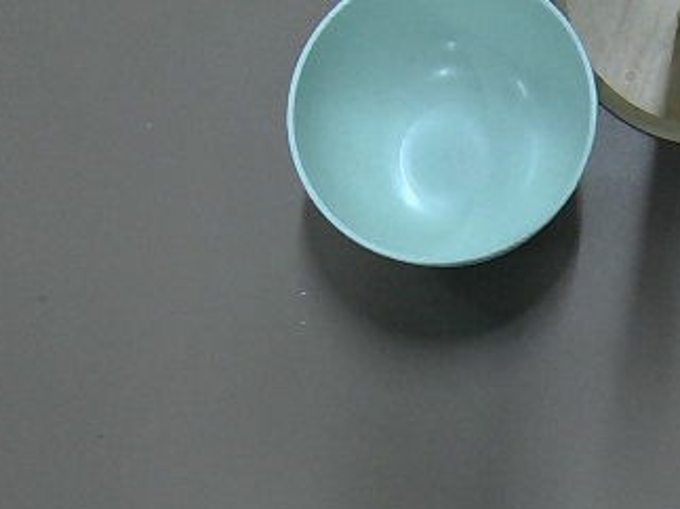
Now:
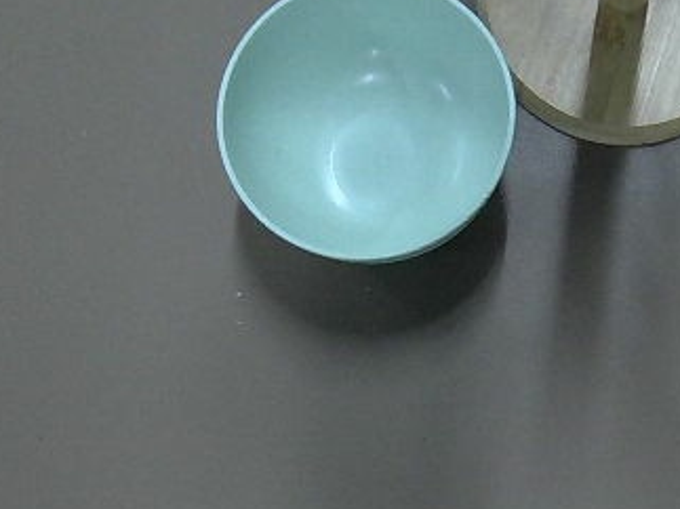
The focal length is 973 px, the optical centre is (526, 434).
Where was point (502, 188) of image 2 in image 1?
[579, 190]
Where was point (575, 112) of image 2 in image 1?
[656, 110]
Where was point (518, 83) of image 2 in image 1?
[599, 80]
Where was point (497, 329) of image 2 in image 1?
[568, 335]
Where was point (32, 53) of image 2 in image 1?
[98, 40]
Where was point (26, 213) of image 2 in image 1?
[89, 205]
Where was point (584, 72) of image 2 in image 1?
[666, 68]
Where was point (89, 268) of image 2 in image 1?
[152, 263]
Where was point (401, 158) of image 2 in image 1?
[473, 156]
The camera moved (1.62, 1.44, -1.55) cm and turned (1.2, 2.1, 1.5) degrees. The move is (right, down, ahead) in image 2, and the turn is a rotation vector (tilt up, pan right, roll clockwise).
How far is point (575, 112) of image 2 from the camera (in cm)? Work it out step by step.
Same point in image 1: (656, 110)
Lens distortion: small
With the camera's turn undone = (656, 110) rotated by (-1.2, -2.1, -1.5) degrees = (611, 131)
Parallax in x = 611 − 575 = 36 px
Pixels from centre = 611 − 526 = 85 px
Depth = (focal length × move right − pixels from centre × move ahead) ÷ parallax = (973 × 1.62 − 85 × (-1.55)) ÷ 36 = (1576.26 − (-131.75)) ÷ 36 = 1708.01 ÷ 36 = 47.4 cm
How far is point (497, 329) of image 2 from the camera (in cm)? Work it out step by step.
Same point in image 1: (568, 335)
Lens distortion: small
With the camera's turn undone = (568, 335) rotated by (-1.2, -2.1, -1.5) degrees = (530, 355)
Parallax in x = 530 − 497 = 33 px
Pixels from centre = 530 − 526 = 4 px
Depth = (focal length × move right − pixels from centre × move ahead) ÷ parallax = (973 × 1.62 − 4 × (-1.55)) ÷ 33 = (1576.26 − (-6.2)) ÷ 33 = 1582.46 ÷ 33 = 48.0 cm
